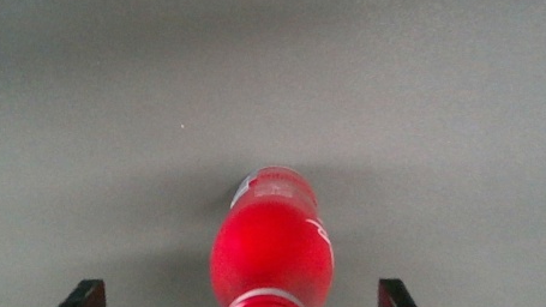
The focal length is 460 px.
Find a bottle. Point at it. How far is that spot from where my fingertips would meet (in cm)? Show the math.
Where the fingertips would meet: pixel (236, 287), depth ≈ 15.5 cm
Bottle: pixel (273, 251), depth ≈ 15.5 cm
Forward = object depth - fingertip depth = 15.5 - 15.5 = 0.0 cm
Right of the fingertips ≈ 1.2 cm
Down from the fingertips ≈ -1.2 cm
Total distance = √(forward² + right² + down²) = √(0.0² + 1.2² + (-1.2)²) = 1.7 cm
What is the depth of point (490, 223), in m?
0.29
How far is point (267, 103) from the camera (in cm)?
28.6
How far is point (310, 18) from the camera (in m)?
0.28
